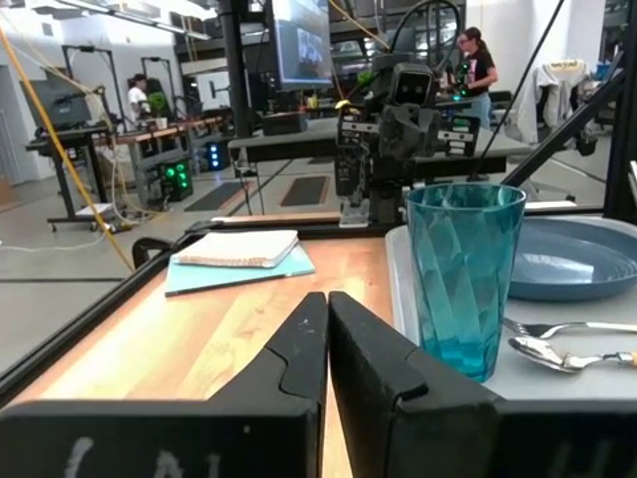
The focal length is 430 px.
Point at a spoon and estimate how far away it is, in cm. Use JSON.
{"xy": [535, 349], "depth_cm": 38.0}
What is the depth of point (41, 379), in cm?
44.5
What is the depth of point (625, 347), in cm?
38.6
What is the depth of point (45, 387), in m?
0.432
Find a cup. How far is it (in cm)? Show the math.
Location: (465, 214)
Opposite edges: (413, 269), (508, 286)
Size in the image = √((508 − 413)² + (286 − 269)²) = 97 px
Real size ≈ 7.3 cm
Distance = focal length × real size ÷ size in the image = 430 × 7.3 ÷ 97 = 32.4 cm
